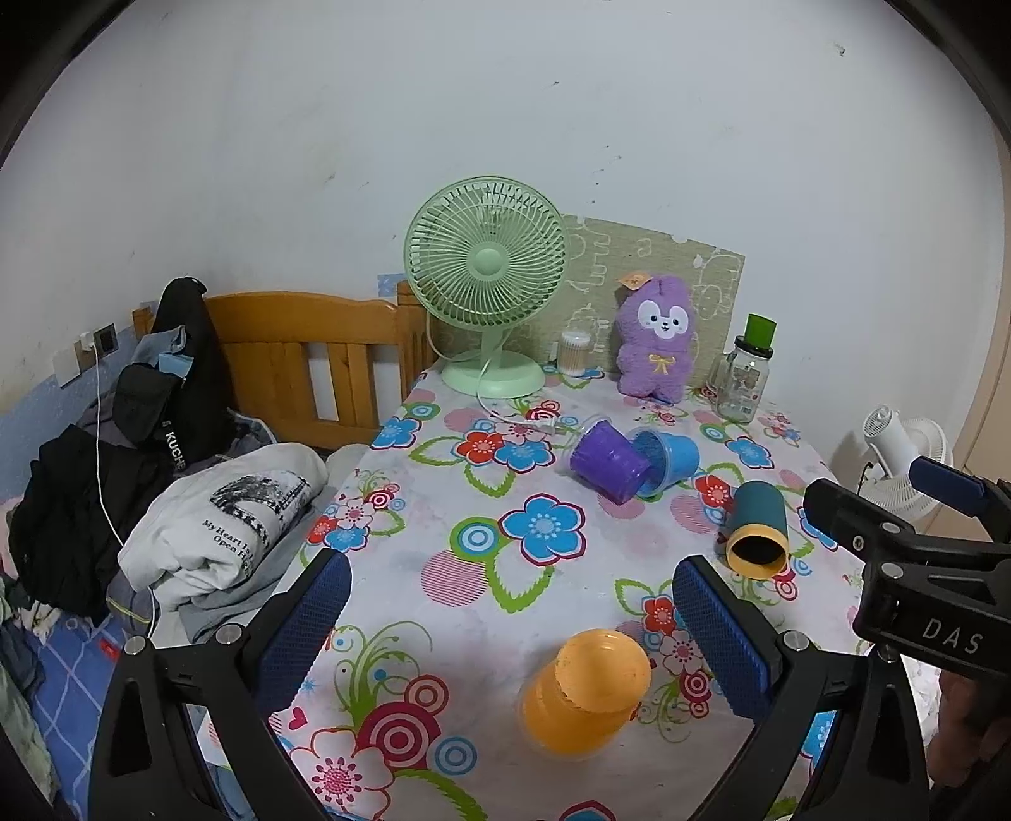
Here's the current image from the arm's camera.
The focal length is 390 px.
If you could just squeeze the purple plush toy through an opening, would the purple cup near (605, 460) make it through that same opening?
yes
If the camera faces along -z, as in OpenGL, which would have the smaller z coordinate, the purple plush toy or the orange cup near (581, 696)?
the purple plush toy
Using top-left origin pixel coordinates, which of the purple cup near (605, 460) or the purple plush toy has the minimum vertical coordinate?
the purple plush toy
